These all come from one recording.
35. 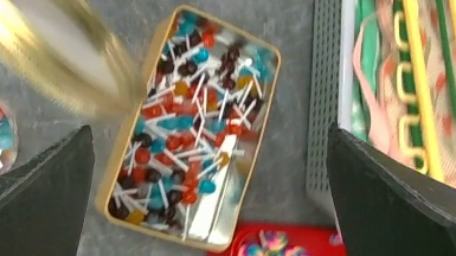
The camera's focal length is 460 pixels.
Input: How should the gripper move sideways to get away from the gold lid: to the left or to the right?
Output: Right
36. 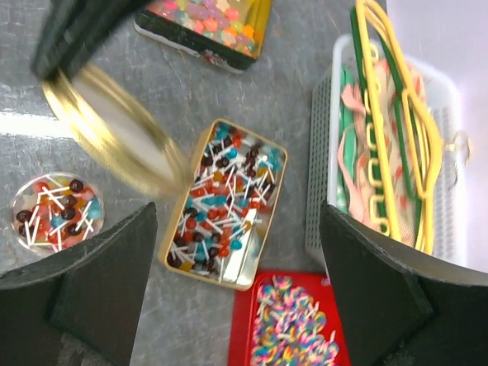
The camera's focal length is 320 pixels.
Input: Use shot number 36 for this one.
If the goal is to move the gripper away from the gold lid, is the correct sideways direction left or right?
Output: Right
